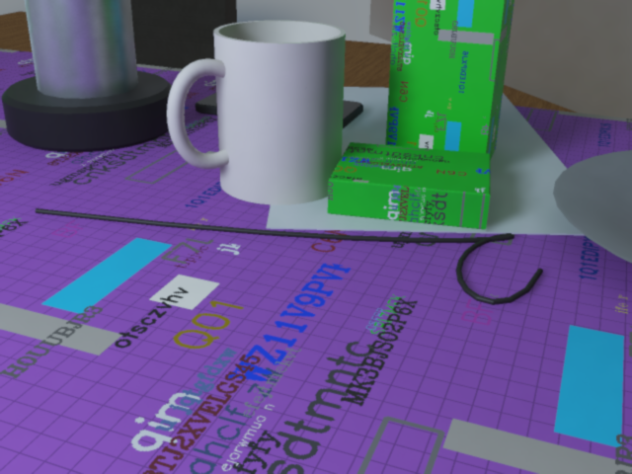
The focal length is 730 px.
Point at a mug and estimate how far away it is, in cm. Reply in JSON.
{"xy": [270, 110], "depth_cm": 43.7}
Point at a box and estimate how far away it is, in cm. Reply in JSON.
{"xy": [412, 185], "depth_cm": 43.5}
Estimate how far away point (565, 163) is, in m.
0.545
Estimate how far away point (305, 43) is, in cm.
42.3
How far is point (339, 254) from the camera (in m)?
0.404
